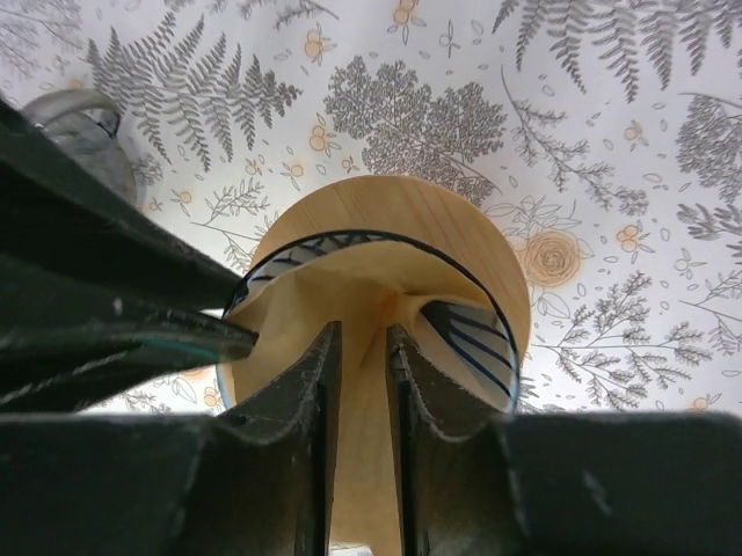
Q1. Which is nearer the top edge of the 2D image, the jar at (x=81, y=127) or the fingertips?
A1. The jar at (x=81, y=127).

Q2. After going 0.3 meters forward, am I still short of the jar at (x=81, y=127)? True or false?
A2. False.

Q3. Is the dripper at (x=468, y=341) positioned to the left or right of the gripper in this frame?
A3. Right.

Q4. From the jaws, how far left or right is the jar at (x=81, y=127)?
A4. Left: 19.6 centimeters.

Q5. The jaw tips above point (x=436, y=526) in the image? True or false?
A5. True.

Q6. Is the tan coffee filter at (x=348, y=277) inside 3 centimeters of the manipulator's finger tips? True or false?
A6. True.

